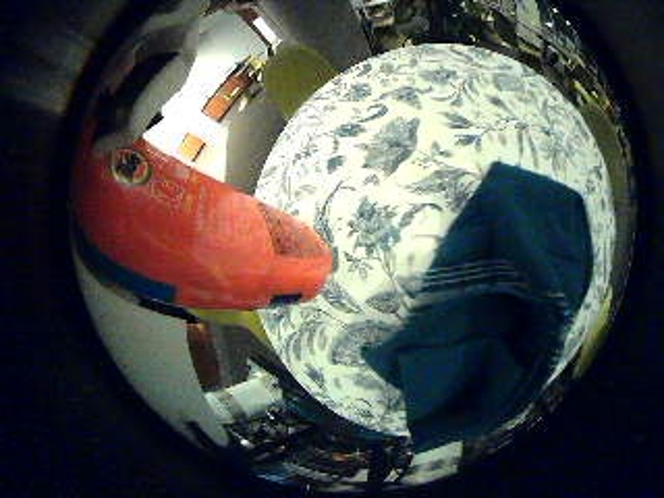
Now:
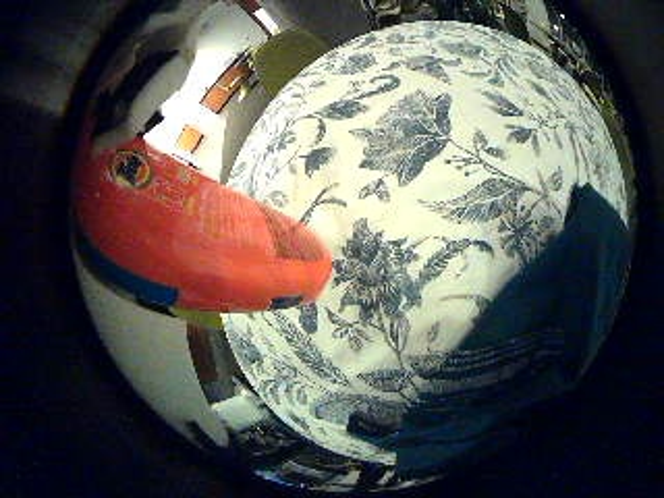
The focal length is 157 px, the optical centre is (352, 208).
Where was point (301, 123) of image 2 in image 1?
[321, 139]
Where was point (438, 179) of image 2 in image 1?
[407, 172]
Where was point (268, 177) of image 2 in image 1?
[299, 175]
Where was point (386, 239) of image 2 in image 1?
[378, 206]
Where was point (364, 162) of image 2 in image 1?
[364, 165]
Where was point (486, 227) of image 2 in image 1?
[437, 196]
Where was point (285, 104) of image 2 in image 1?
[305, 123]
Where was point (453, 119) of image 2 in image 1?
[419, 135]
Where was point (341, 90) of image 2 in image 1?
[347, 115]
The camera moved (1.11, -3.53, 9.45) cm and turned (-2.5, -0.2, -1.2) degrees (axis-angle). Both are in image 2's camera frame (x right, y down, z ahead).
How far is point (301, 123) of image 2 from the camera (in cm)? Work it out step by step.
Same point in image 1: (321, 139)
Lens distortion: too large to triangulate
Estimated depth ≈ 19.2 cm
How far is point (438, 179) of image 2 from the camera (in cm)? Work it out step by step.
Same point in image 1: (407, 172)
Lens distortion: too large to triangulate
Estimated depth ≈ 11.6 cm
